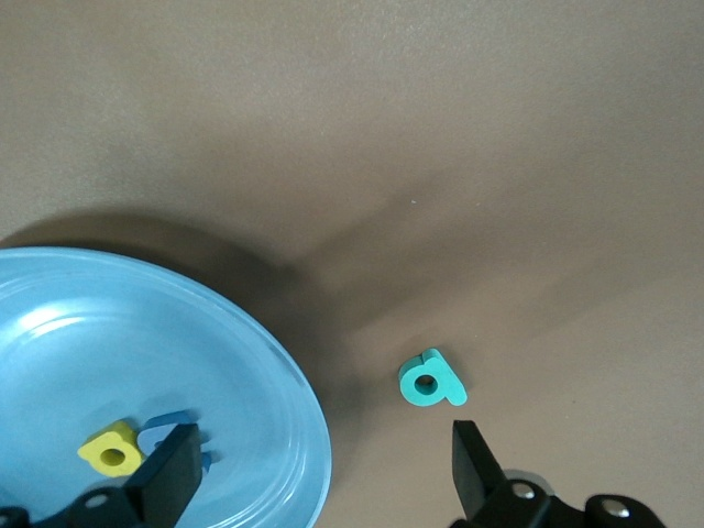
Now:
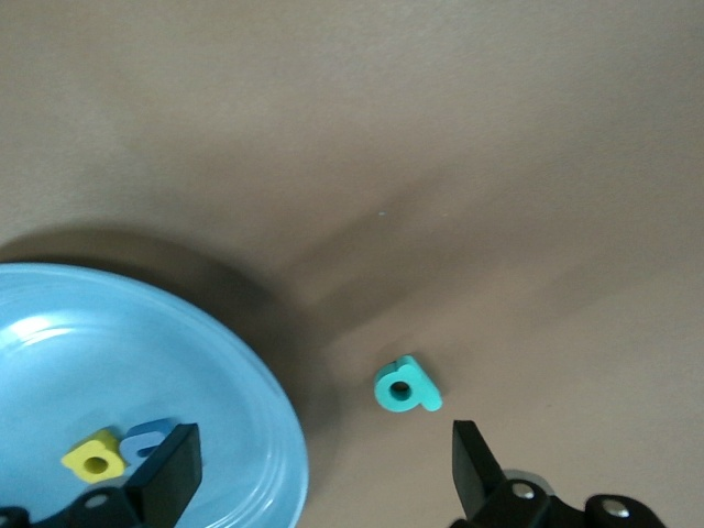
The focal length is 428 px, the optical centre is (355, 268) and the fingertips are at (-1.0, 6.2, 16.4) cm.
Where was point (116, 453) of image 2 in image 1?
[133, 445]
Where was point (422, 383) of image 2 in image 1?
[449, 377]
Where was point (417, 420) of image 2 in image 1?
[442, 415]
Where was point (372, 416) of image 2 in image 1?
[396, 409]
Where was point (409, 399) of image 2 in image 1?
[435, 393]
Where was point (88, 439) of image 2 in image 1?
[105, 430]
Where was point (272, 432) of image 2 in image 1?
[292, 425]
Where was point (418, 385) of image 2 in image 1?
[444, 379]
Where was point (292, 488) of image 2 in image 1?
[313, 483]
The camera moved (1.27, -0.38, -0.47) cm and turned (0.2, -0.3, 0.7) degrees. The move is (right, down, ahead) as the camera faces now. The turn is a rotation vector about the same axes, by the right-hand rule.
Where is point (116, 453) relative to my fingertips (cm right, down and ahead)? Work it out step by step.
Match in image 1: (133, 445)
Lens distortion: small
With the camera's turn undone = (133, 445) rotated by (-0.2, 0.3, -0.7) degrees = (138, 449)
Disparity in x = 138 − 116 = 22 px
Pixels from centre = 138 − 355 = -217 px
Depth = (focal length × move right − pixels from centre × move ahead) / disparity = (428 × 1.27 − (-217) × (-0.47)) / 22 = (543.56 − 101.99) / 22 = 441.57 / 22 = 20.1 cm
Right of the camera ≈ -11.4 cm
Down from the camera ≈ 8.8 cm
From the fingertips = (right, down, depth) − fingertips = (-11.4, 8.8, 20.1) − (-1.0, 6.2, 16.4) = (-10.4, 2.6, 3.7) cm
Between the fingers? no
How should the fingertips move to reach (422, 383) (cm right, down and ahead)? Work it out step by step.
Match in image 1: (449, 377)
Lens distortion: small
With the camera's turn undone = (449, 377) rotated by (-0.2, 0.3, -0.7) degrees = (453, 378)
Disparity in x = 453 − 422 = 31 px
Pixels from centre = 453 − 355 = 98 px
Depth = (focal length × move right − pixels from centre × move ahead) / disparity = (428 × 1.27 − 98 × (-0.47)) / 31 = (543.56 − (-46.06)) / 31 = 589.62 / 31 = 19.0 cm
Right of the camera = (x − centre x) × depth / focal length = (422 − 355) × 19.0 / 428 = 3.0 cm
Down from the camera = (y − centre y) × depth / focal length = (383 − 268) × 19.0 / 428 = 5.1 cm
From the fingertips = (right, down, depth) − fingertips = (3.0, 5.1, 19.0) − (-1.0, 6.2, 16.4) = (4.0, -1.1, 2.6) cm
Between the fingers? no
